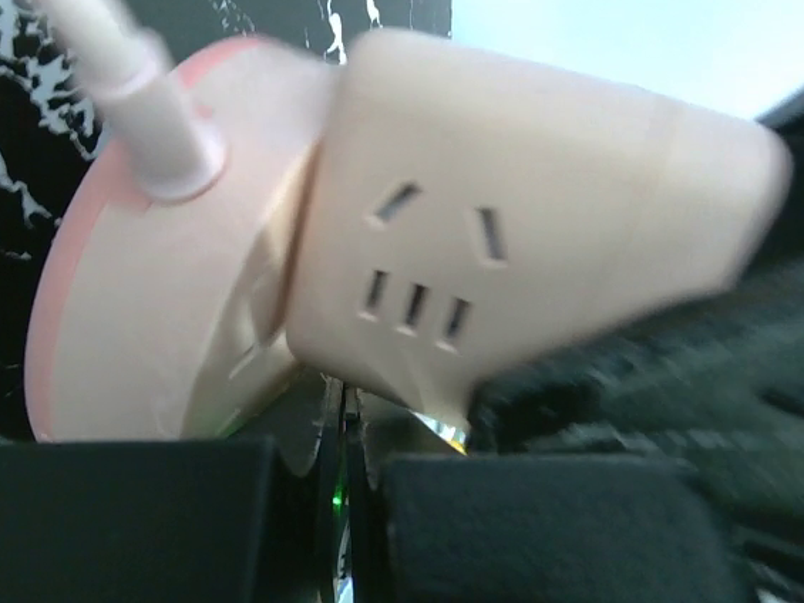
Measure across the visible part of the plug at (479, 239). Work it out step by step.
Actual size ≈ 5.2 cm
Endpoints: (310, 197), (702, 295)
Apparent size = sqrt((702 - 310)^2 + (295 - 197)^2) = 404 px
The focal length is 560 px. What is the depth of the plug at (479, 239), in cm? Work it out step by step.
Distance from the camera = focal length * actual size / apparent size = 560 * 5.2 / 404 = 7.2 cm
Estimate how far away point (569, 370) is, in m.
0.068
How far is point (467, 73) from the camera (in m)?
0.070
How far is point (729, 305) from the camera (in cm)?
6.3
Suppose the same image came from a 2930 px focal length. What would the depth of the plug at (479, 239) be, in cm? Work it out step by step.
Distance from the camera = focal length * actual size / apparent size = 2930 * 5.2 / 404 = 37.7 cm
